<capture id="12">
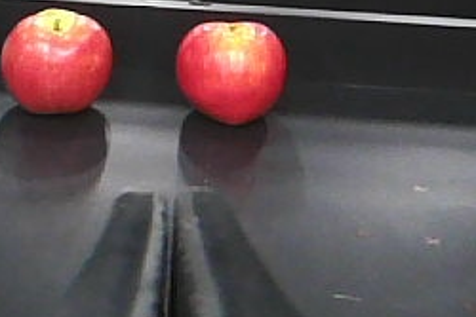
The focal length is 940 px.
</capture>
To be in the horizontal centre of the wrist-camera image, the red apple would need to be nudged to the right.
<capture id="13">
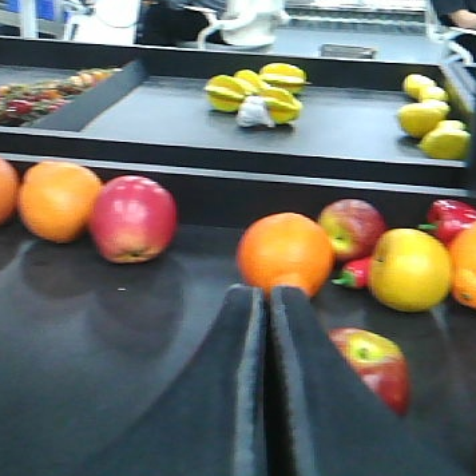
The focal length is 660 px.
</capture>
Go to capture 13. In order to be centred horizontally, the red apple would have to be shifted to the right.
